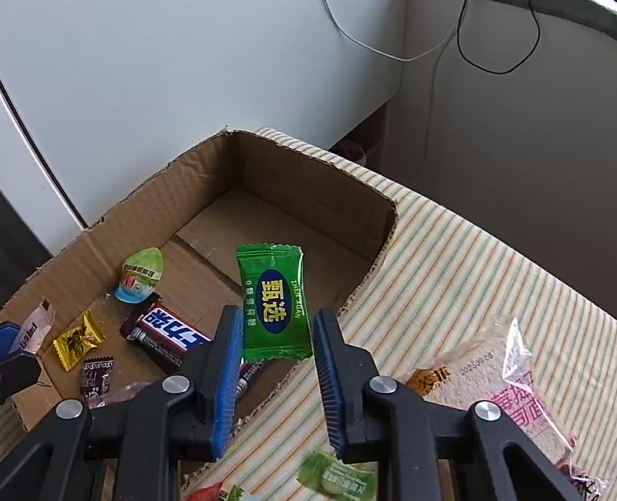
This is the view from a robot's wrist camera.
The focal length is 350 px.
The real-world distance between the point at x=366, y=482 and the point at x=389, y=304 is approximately 12.7 cm.
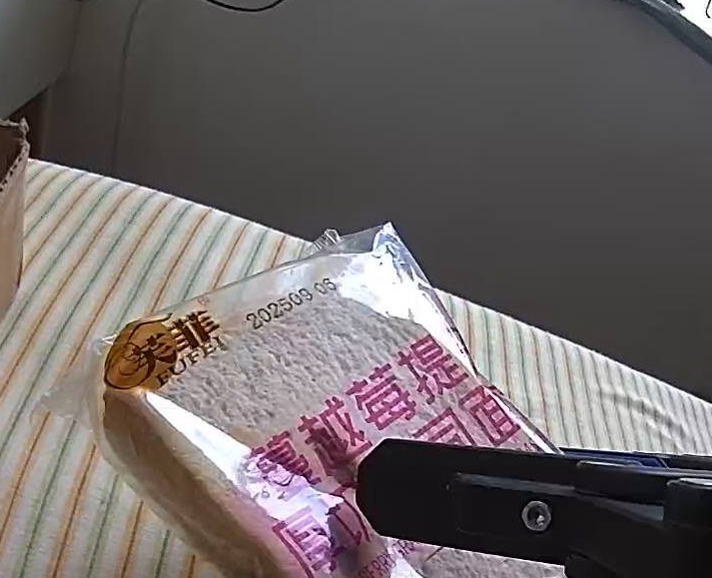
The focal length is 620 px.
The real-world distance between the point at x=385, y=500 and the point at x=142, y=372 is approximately 5.2 cm.
